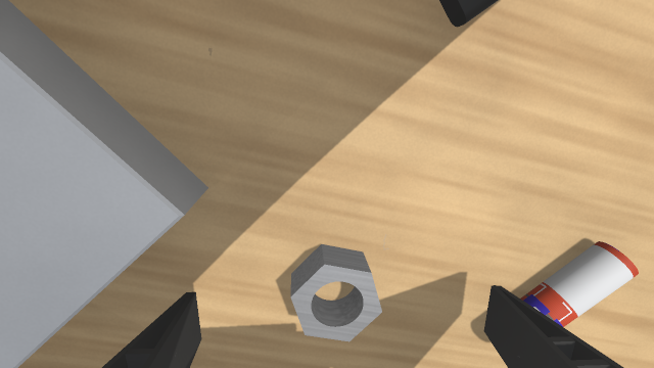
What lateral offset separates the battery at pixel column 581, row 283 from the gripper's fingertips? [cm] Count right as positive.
+7.9

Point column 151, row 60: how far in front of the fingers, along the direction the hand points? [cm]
0.8

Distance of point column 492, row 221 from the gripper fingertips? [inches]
2.3

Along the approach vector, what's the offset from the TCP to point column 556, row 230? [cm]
1.4

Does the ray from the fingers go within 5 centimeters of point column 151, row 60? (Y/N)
N

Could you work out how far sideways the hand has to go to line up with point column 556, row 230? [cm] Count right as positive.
+7.6

